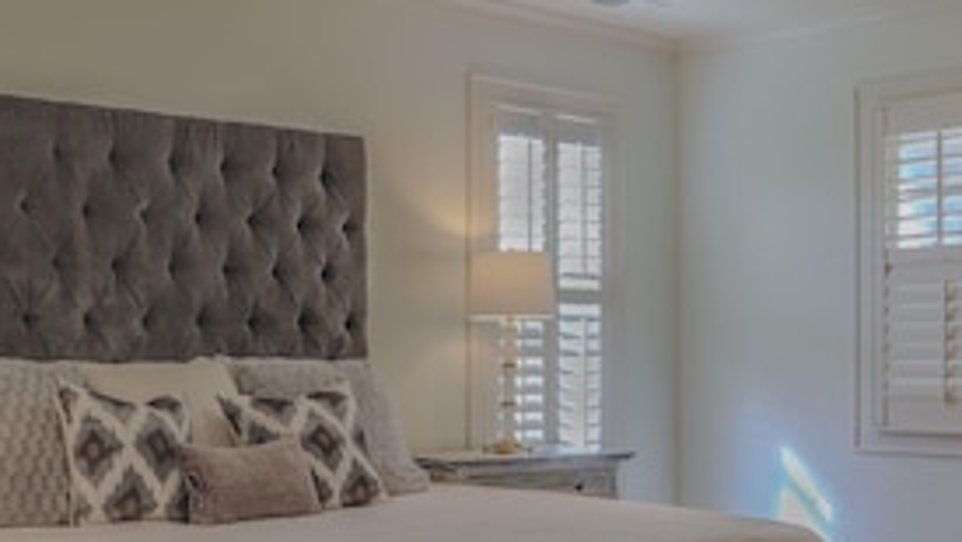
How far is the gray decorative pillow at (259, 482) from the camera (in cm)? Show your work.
Edges: (186, 486), (313, 480)
Actual span ~ 34.5 cm
Apparent span = sqrt((313 - 186)**2 + (486 - 480)**2) = 127 px
Focal length ~ 1570 px
Distance from the camera = focal length * actual span / apparent span = 1570 * 34.5 / 127 = 426.5 cm
